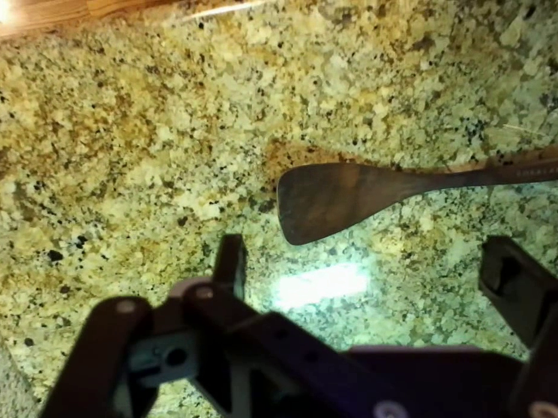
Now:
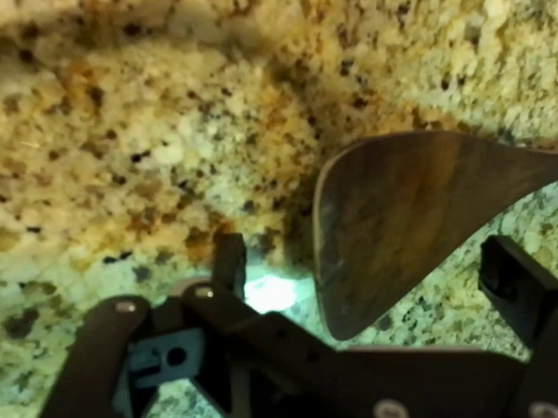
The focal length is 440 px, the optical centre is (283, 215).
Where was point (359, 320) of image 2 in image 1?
[303, 239]
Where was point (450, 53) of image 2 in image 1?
[356, 129]
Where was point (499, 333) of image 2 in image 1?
[410, 274]
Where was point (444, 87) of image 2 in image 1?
[355, 144]
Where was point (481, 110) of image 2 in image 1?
[378, 154]
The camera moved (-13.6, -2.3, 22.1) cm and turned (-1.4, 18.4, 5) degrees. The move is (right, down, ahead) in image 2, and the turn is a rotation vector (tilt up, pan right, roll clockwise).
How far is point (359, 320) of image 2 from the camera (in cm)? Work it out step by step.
Same point in image 1: (303, 239)
Lens distortion: small
Without the rotation = (303, 239) rotated by (1.4, -18.4, -5) degrees = (160, 233)
Disparity in x = 160 - 359 = -199 px
Pixels from centre = 160 - 283 = -123 px
Depth = (focal length × move right - pixels from centre × move ahead) / disparity = (440 × (-13.6) - (-123) × 22.1) / (-199) = (-5984 - (-2718.3)) / (-199) = -3265.7 / (-199) = 16.4 cm
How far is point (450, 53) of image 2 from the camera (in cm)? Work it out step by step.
Same point in image 1: (356, 129)
Lens distortion: small
Without the rotation = (356, 129) rotated by (1.4, -18.4, -5) degrees = (205, 118)
Disparity in x = 205 - 450 = -245 px
Pixels from centre = 205 - 283 = -78 px
Depth = (focal length × move right - pixels from centre × move ahead) / disparity = (440 × (-13.6) - (-78) × 22.1) / (-245) = (-5984 - (-1723.8)) / (-245) = -4260.2 / (-245) = 17.4 cm
